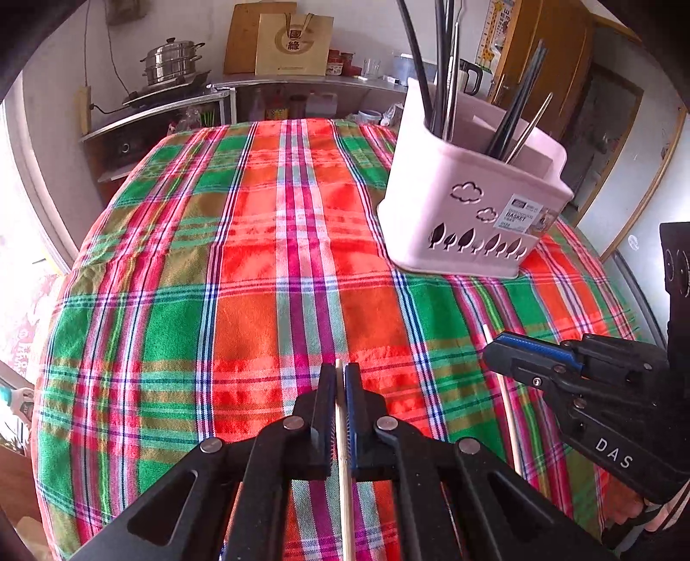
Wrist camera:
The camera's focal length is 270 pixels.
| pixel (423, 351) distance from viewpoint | 16.9 cm. |
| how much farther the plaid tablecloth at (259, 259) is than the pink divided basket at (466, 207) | 2.7 cm. |
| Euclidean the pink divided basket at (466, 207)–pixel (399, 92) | 104.2 cm. |
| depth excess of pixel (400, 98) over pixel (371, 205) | 79.7 cm. |
